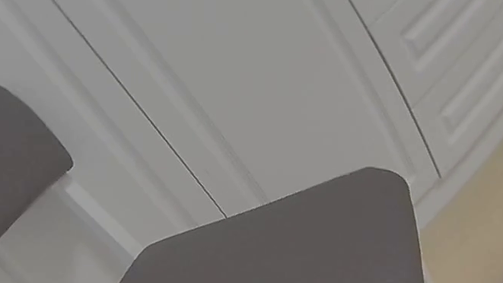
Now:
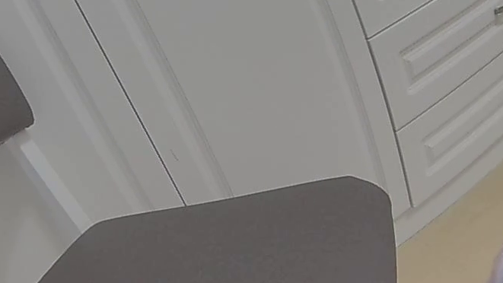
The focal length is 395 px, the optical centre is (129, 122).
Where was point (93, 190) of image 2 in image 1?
[138, 217]
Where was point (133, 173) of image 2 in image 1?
[171, 195]
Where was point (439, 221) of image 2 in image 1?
[469, 185]
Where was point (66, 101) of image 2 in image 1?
[99, 140]
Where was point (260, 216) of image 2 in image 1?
[294, 217]
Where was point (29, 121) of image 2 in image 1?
[69, 165]
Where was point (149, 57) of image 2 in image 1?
[167, 86]
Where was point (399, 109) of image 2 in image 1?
[410, 87]
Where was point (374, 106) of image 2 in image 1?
[385, 89]
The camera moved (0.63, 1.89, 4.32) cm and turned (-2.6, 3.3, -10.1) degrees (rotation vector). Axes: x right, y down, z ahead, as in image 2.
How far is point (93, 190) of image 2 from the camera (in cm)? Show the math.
Match in image 1: (138, 217)
Lens distortion: small
Corrected for the turn = (138, 217) rotated by (2.6, -3.3, 10.1) degrees = (100, 197)
Disparity in x = 100 - 93 = 7 px, too small to triangulate
Depth ~ 59.5 cm
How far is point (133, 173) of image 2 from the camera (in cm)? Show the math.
Match in image 1: (171, 195)
Lens distortion: small
Corrected for the turn = (171, 195) rotated by (2.6, -3.3, 10.1) degrees = (136, 181)
Disparity in y = 181 - 173 = 8 px, too small to triangulate
Depth ~ 59.6 cm
